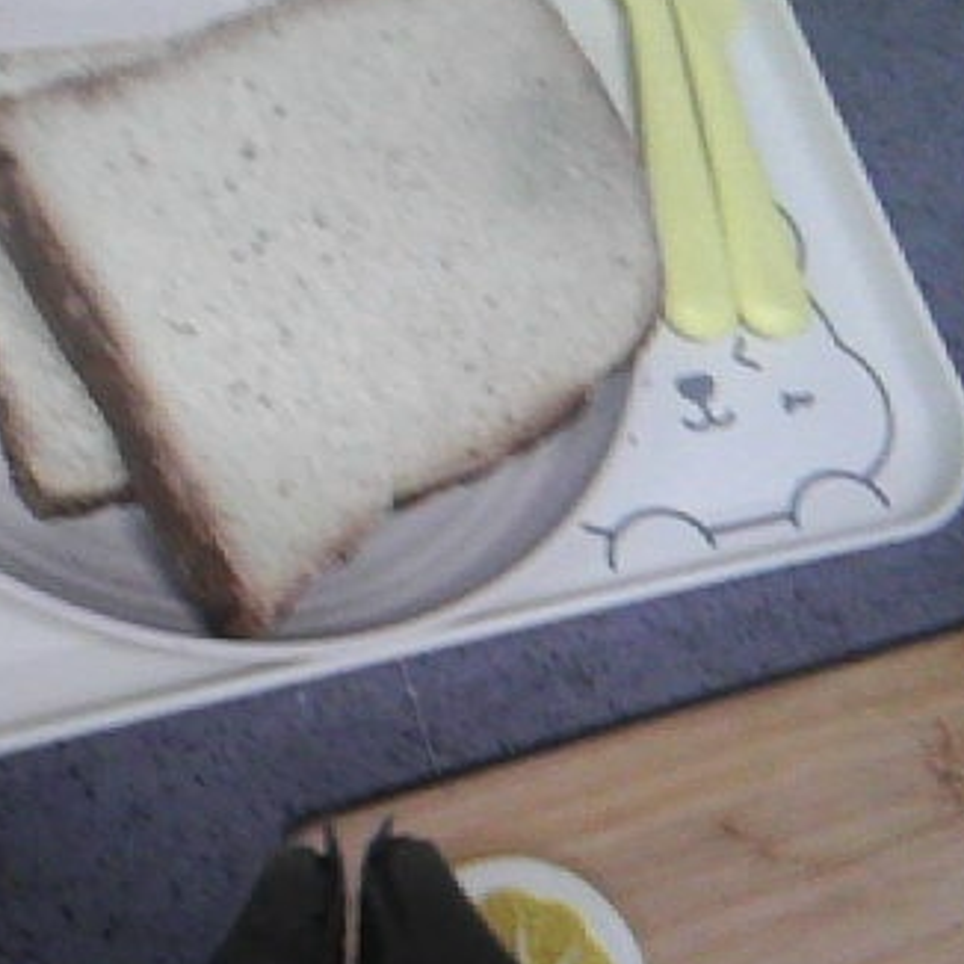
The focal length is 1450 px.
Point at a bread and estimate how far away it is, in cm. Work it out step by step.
Position in the image: (329, 241)
Edge pixels: (223, 24), (470, 475)
Size in pixels = √((470 − 223)² + (475 − 24)²) = 514 px
Actual size ≈ 10.1 cm
Depth = focal length × actual size ÷ size in pixels = 1450 × 10.1 ÷ 514 = 28.5 cm
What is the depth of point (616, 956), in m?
0.290
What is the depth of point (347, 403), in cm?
28.5
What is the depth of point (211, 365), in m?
0.273
